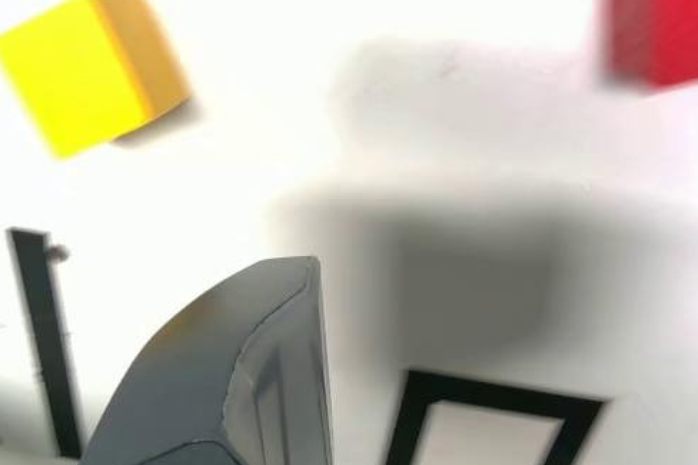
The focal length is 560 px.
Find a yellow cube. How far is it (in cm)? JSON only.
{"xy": [93, 69], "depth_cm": 17.1}
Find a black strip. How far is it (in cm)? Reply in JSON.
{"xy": [29, 245], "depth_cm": 25.7}
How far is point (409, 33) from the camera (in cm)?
19.2
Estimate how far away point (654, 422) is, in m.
0.265
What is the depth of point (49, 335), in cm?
28.4
